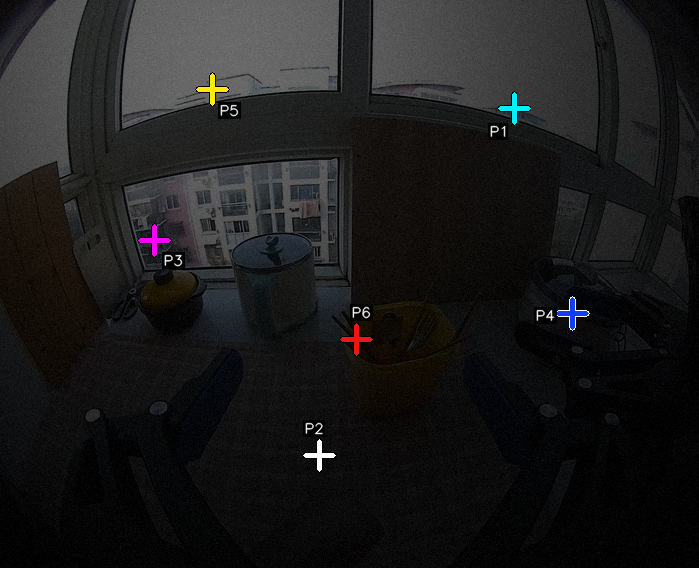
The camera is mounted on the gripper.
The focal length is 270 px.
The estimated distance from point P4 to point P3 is 103.0 cm.
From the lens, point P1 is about 53.5 cm away.
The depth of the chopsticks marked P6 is 32.0 cm.
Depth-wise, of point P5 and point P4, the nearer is point P4.
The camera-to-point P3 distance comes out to 63.7 cm.
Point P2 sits 30.8 cm from the camera.
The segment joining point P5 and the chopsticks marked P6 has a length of 60.5 cm.
